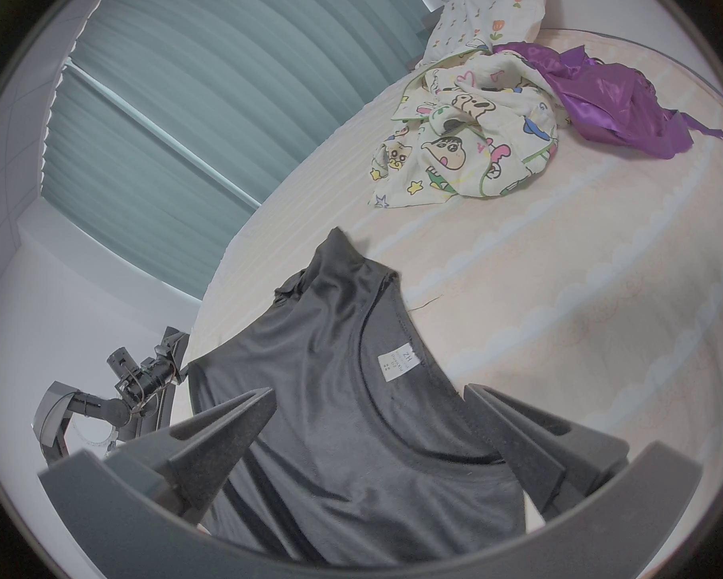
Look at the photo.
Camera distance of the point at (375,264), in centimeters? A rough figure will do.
Roughly 22 cm
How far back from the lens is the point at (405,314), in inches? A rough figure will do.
Roughly 7 in
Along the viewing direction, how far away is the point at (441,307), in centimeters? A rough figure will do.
Roughly 16 cm
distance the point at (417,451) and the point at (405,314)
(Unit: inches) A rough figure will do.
Roughly 4 in
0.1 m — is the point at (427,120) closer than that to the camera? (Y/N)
N
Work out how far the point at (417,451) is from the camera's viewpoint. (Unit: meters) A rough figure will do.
Roughly 0.12 m
